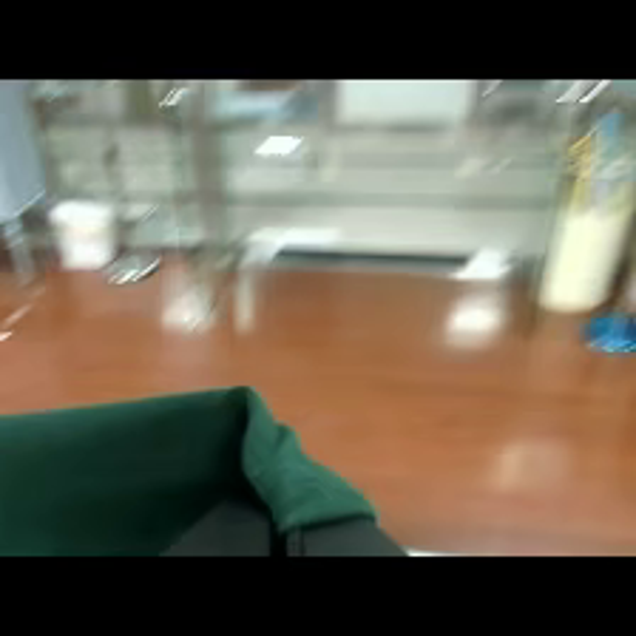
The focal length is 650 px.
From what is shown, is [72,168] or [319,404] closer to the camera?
[319,404]

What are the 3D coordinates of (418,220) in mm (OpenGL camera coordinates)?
(240, 226, -1094)

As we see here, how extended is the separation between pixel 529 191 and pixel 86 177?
29.15 inches

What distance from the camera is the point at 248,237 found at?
1170 millimetres

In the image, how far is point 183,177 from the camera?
1.107 m

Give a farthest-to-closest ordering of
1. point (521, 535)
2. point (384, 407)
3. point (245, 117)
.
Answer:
point (245, 117) > point (384, 407) > point (521, 535)

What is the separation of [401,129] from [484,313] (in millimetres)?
316

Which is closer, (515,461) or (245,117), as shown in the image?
(515,461)

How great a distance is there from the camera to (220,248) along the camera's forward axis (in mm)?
1173

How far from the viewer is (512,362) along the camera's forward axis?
34.60 inches

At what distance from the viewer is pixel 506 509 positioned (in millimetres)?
674

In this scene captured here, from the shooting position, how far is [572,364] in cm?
86.5

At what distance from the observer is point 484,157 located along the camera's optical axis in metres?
1.017

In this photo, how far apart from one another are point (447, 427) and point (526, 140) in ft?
1.623

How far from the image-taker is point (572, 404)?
800 millimetres

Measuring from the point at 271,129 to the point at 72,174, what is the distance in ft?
1.183

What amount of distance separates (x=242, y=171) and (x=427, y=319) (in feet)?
1.326

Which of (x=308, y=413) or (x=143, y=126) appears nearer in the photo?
(x=308, y=413)

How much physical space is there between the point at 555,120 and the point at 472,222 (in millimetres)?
191

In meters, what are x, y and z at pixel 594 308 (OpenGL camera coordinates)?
(0.477, 0.070, -0.977)

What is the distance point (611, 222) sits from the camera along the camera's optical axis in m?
0.910

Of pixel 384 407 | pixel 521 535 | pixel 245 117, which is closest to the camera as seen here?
pixel 521 535

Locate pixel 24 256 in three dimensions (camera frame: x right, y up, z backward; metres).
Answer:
(-0.462, 0.179, -1.195)
